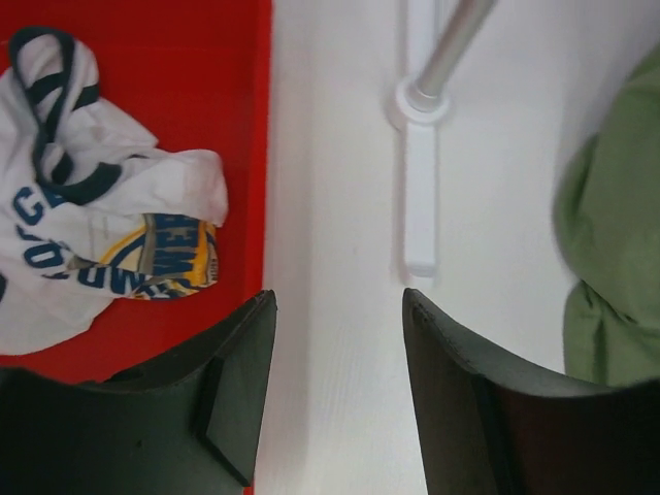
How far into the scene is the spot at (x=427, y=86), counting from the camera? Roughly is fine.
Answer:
0.36 m
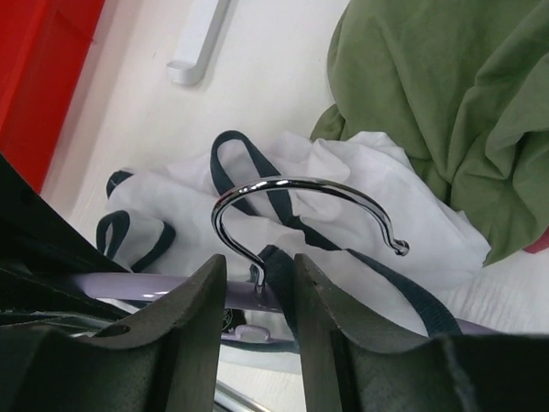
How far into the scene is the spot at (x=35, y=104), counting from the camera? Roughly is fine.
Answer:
0.38 m
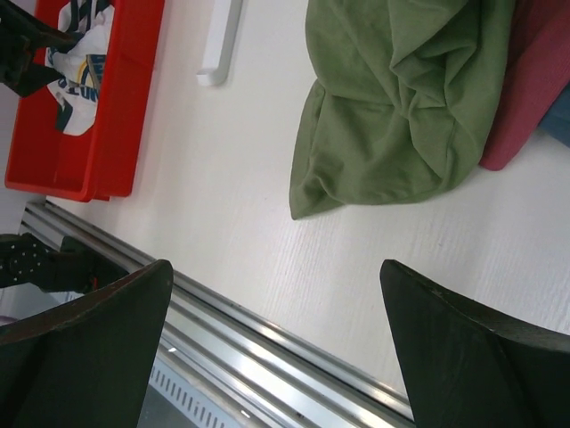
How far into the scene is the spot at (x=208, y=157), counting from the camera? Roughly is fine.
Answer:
0.46 m
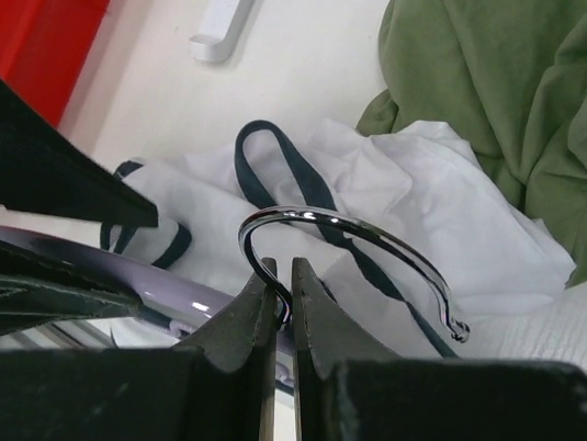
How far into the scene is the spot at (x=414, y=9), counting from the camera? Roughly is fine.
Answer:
0.27 m
